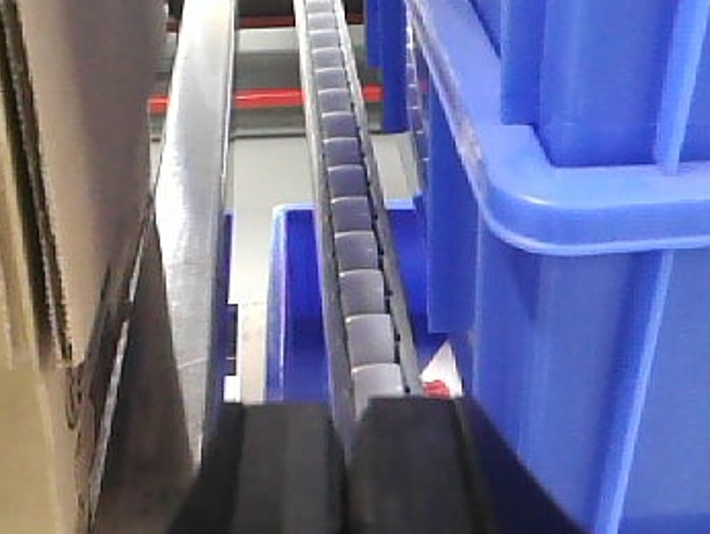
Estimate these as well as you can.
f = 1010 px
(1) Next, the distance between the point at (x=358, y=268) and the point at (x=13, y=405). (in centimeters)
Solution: I'd say 25.9 centimeters.
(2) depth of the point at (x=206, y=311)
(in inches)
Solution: Its depth is about 16.8 inches.
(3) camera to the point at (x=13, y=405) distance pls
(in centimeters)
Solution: Close to 26.1 centimeters.
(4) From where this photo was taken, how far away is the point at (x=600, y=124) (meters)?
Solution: I'd say 0.260 meters.
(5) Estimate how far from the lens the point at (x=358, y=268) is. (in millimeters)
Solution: Roughly 502 millimeters.
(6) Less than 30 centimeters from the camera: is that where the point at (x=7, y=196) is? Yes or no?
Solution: Yes
